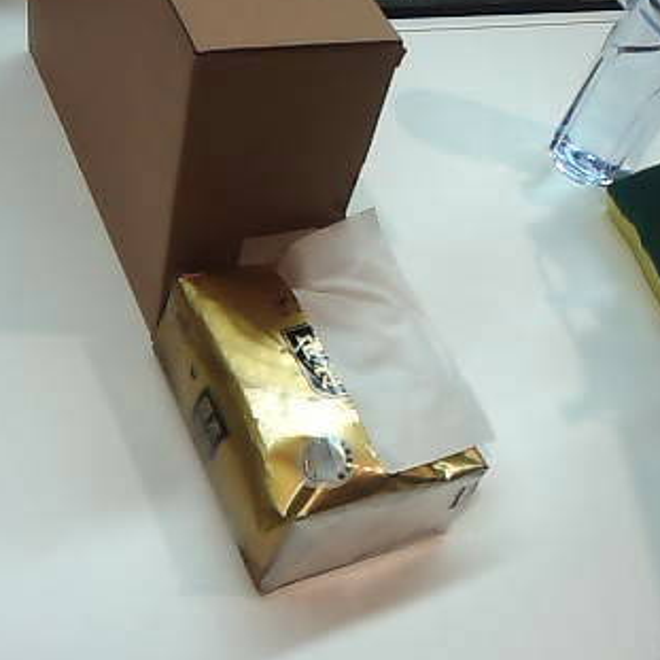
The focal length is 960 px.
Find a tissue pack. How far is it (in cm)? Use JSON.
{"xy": [313, 504], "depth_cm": 37.8}
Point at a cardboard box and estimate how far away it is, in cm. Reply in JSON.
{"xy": [215, 54], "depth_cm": 35.6}
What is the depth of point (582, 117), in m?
0.658
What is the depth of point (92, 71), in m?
0.478
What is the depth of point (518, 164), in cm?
66.7
